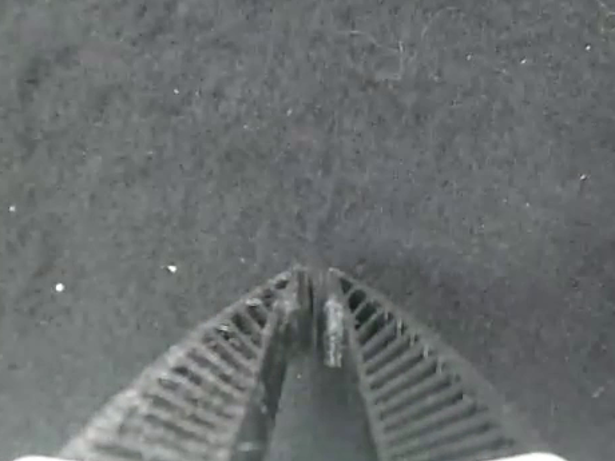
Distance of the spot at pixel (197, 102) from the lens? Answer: 16.1 cm
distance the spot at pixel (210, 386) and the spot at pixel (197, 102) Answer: 8.5 cm
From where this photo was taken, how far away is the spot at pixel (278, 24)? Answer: 16.0 cm
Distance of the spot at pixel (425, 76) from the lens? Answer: 15.7 cm
